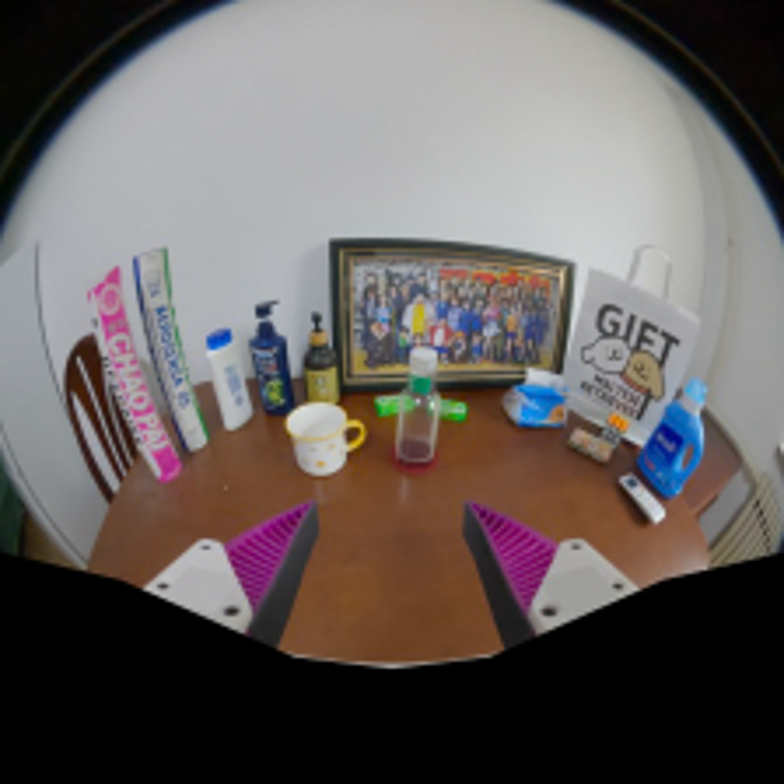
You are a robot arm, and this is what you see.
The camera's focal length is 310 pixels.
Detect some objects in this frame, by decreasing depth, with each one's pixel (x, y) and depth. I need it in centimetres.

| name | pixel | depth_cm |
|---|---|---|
| framed group photo | [491, 316] | 68.1 |
| blue tissue pack | [533, 404] | 60.1 |
| dark blue pump bottle | [271, 358] | 54.7 |
| white gift bag | [631, 348] | 50.5 |
| white bottle | [222, 351] | 49.5 |
| white mug | [320, 446] | 45.0 |
| clear plastic bottle | [418, 404] | 43.5 |

